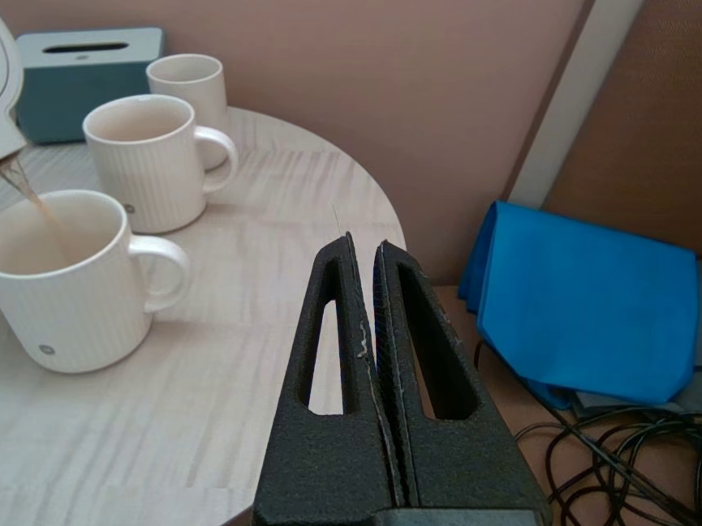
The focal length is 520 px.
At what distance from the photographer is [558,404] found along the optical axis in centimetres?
68.4

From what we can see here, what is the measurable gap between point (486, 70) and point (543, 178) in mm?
191

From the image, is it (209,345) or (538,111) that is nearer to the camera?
(209,345)

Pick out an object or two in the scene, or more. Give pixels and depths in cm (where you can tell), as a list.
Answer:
- small handleless cup (189, 79)
- blue cloth (587, 307): 70.6 cm
- teal tissue box (83, 71): 54.9 cm

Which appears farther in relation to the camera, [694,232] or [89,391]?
[694,232]

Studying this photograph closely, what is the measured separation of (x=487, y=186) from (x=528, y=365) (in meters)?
0.300

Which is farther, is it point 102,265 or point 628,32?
point 628,32

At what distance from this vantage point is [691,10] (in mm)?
593

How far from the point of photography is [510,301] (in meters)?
0.699

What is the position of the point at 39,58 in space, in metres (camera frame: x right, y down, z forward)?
(-0.342, -0.225, 0.555)

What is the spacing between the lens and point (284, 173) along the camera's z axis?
568mm

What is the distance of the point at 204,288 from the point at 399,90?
43.4cm

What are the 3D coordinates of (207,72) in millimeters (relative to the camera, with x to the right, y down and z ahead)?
(-152, -201, 545)

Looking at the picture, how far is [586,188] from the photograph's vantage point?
75.4 cm

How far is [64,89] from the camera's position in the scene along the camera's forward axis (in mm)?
557

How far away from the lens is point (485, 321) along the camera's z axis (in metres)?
0.694

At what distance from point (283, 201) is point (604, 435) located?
0.492 metres

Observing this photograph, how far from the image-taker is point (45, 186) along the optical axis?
53.6cm
